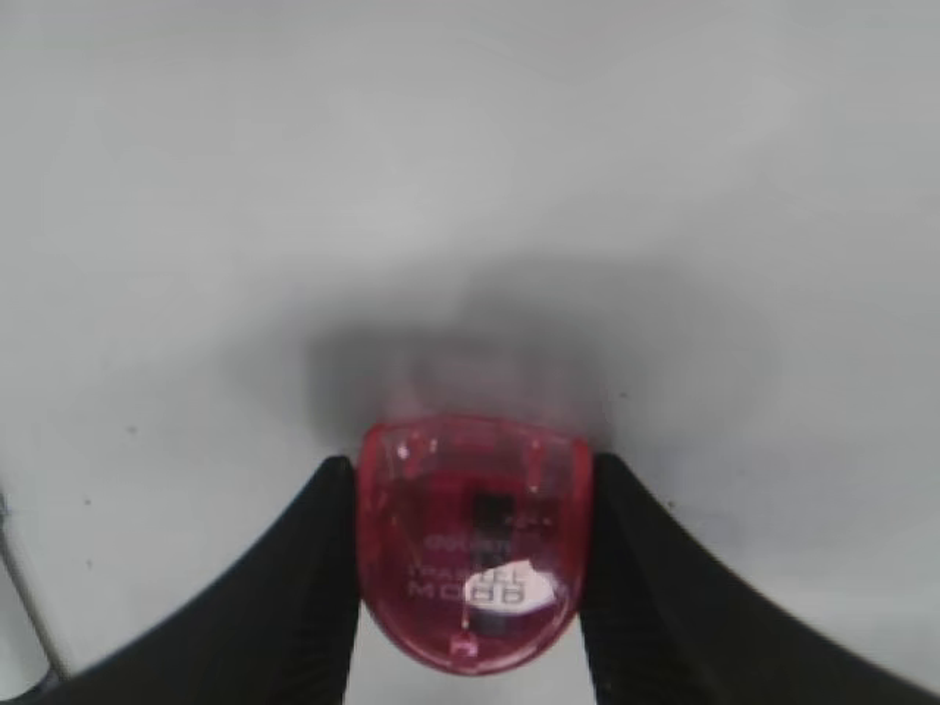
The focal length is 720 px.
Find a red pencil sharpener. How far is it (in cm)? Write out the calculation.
Position in the image: (475, 517)
Opposite edges: (462, 673), (478, 419)
Apparent size = √((478 − 462)² + (673 − 419)²) = 255 px
Actual size ≈ 3.9 cm
Depth = focal length × actual size ÷ apparent size = 720 × 3.9 ÷ 255 = 11.0 cm
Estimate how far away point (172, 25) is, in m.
0.105
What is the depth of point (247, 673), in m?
0.064
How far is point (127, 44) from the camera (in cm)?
10.7
